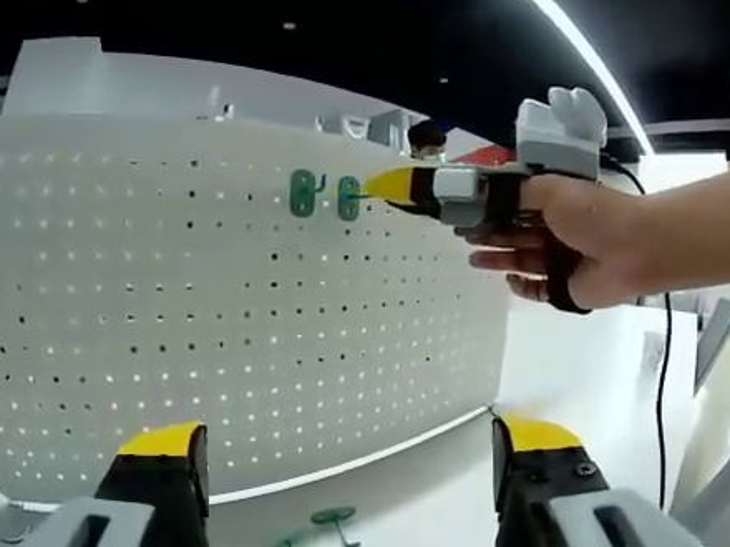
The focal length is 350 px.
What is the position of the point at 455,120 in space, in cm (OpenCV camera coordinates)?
(109.4, -181.0, 380.2)

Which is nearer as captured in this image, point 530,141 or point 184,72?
point 530,141

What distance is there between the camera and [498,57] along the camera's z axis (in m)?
2.626

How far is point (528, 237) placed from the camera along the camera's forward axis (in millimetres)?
257

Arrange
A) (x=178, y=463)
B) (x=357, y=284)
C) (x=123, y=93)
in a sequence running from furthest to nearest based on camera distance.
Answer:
(x=123, y=93) > (x=357, y=284) > (x=178, y=463)

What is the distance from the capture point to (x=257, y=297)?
30.2 cm

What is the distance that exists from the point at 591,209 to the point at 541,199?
0.036 meters

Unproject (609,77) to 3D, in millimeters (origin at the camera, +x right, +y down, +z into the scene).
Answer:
(2215, -1707, 2188)

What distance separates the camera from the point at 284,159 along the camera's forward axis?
302mm

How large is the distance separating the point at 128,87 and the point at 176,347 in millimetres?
2806

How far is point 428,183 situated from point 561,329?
1107 mm

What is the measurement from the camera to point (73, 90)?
65.74 inches

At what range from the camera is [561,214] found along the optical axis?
0.646 feet

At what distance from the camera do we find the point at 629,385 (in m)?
0.567

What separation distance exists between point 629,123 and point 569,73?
108.2 centimetres

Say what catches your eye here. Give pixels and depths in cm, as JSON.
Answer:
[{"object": "white pegboard", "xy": [226, 305], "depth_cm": 28.5}]

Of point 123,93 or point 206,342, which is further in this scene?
point 123,93

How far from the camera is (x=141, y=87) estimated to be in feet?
6.676
